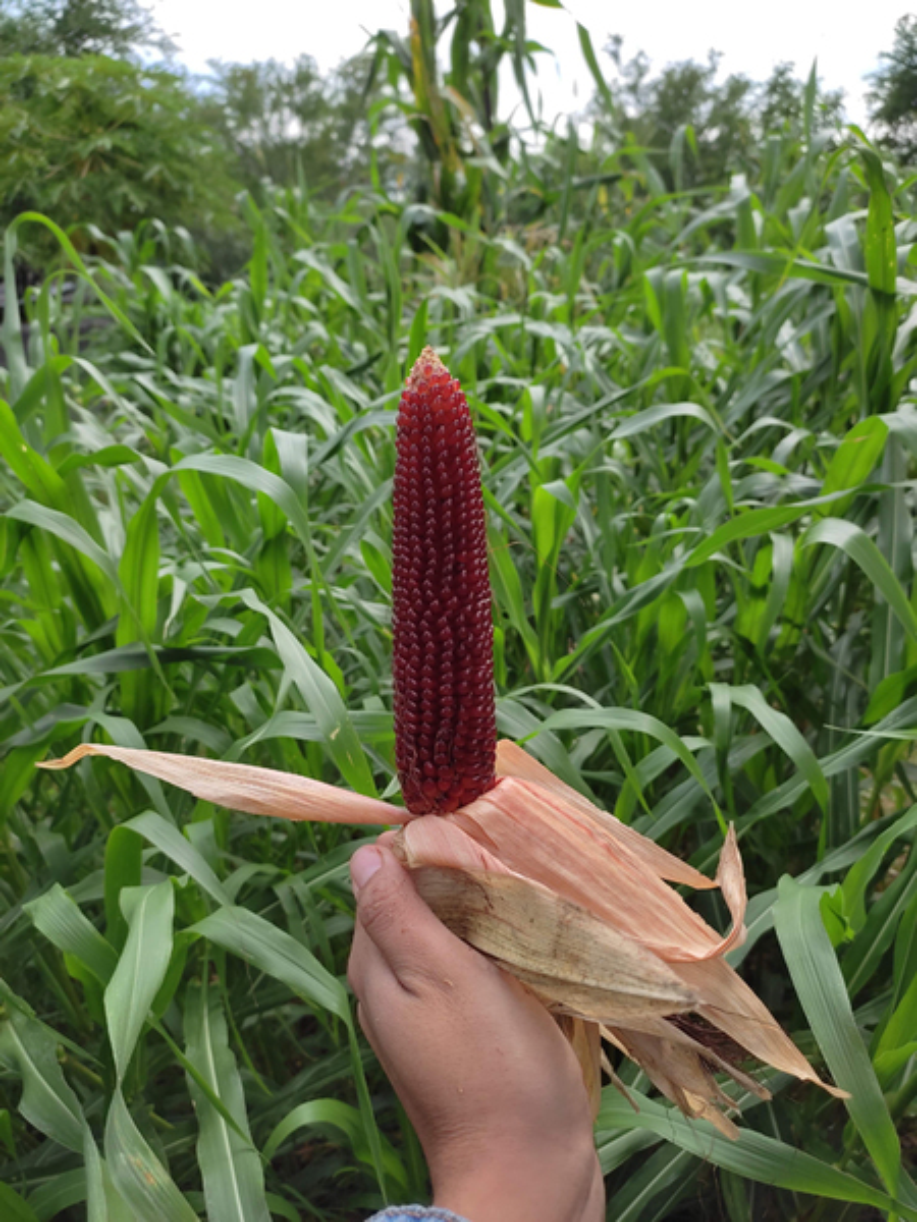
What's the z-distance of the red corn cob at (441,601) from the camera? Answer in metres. 0.463 m.
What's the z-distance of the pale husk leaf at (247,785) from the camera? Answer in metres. 0.497 m.
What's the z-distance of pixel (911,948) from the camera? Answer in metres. 0.547 m.
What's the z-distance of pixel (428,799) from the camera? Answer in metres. 0.488 m.
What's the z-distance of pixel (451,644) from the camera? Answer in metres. 0.467 m.
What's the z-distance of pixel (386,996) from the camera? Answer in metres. 0.485 m.
